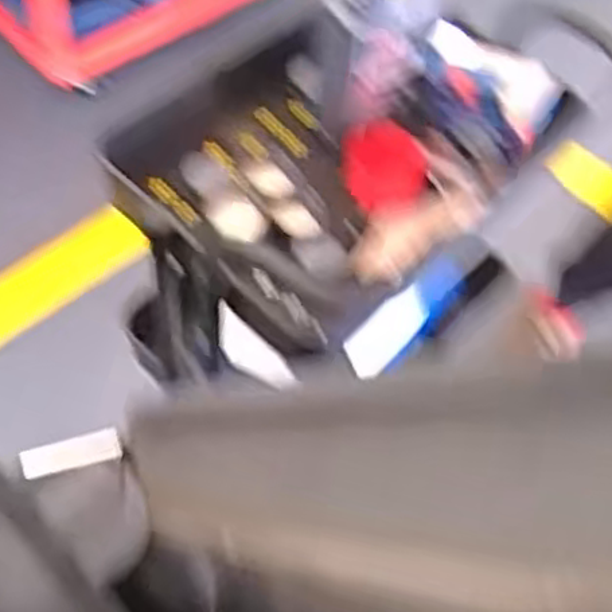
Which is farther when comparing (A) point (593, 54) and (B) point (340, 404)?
(A) point (593, 54)

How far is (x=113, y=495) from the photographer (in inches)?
15.81

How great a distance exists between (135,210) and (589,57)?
0.431m

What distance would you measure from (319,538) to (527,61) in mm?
581

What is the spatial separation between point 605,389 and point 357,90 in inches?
18.01

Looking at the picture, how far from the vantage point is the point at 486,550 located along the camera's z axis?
398mm

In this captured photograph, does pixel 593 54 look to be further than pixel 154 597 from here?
Yes

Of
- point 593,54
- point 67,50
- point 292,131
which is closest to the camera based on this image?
point 593,54

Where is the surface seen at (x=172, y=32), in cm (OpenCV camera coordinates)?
(-27.9, -56.8, 181.4)

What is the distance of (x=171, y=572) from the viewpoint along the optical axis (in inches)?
15.36

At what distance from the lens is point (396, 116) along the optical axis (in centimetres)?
85.9

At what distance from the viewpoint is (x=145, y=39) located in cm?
179.5

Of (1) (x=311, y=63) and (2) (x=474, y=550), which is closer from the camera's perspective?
(2) (x=474, y=550)

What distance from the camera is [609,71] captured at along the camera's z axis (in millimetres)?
787

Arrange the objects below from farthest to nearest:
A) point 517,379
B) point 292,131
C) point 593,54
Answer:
point 292,131 → point 593,54 → point 517,379

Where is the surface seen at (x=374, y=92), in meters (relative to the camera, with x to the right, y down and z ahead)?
(0.063, -0.197, 0.809)

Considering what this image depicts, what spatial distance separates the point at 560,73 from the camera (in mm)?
817

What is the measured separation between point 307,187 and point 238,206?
7.3 cm

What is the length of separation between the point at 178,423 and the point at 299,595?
9.1 centimetres

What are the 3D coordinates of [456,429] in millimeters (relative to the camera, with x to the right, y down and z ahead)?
(66, 53, 407)

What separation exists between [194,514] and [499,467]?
0.133 metres

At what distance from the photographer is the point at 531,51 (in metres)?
0.821

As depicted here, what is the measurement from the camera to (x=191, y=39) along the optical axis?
180.2 cm
